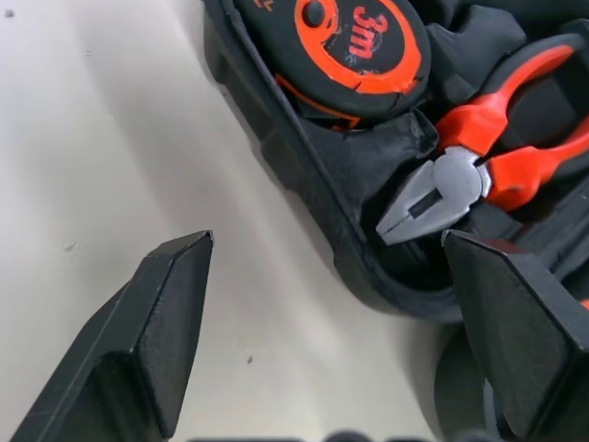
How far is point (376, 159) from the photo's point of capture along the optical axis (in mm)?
123

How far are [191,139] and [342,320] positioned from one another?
81mm

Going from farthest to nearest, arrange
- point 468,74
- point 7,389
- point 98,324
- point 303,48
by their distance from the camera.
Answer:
1. point 468,74
2. point 303,48
3. point 7,389
4. point 98,324

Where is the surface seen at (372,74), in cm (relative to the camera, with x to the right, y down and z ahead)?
(2.5, -4.7, 12.2)

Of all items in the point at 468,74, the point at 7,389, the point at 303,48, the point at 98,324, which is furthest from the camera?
the point at 468,74

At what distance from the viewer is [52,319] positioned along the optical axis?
10.4 cm

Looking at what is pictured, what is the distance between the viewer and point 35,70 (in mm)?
120

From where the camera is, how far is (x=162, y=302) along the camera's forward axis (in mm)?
68

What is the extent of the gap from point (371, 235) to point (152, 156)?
76 mm

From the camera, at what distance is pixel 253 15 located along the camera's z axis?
4.54 inches

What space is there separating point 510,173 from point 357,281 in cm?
6.7

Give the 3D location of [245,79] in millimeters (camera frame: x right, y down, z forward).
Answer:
(-14, -41, 111)

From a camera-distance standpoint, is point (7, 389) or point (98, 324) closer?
point (98, 324)

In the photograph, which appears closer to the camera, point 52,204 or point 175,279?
point 175,279

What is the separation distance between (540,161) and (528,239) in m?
0.03

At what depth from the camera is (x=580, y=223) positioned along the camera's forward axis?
139 mm

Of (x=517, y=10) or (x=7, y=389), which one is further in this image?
(x=517, y=10)

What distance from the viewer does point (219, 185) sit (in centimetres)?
12.9

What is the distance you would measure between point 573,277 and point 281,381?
0.380 ft

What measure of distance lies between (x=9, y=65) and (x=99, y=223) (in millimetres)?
57

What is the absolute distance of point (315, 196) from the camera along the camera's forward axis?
0.11 metres

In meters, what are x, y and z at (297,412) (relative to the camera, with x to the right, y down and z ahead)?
(0.001, 0.060, 0.118)

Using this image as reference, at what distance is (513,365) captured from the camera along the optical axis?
71 millimetres
